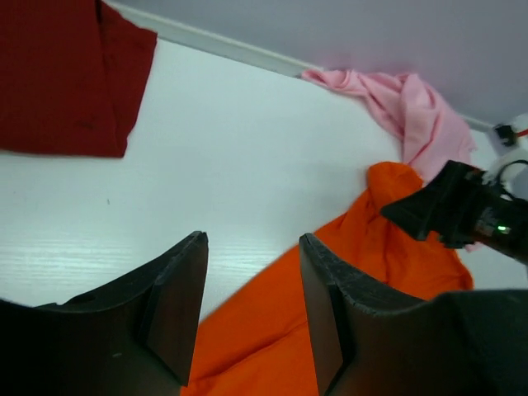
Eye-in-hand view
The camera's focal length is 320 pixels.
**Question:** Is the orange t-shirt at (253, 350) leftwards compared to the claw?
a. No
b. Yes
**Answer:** b

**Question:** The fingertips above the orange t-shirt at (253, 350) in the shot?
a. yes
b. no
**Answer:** a

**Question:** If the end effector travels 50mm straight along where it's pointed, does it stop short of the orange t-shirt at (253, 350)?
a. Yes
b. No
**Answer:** b

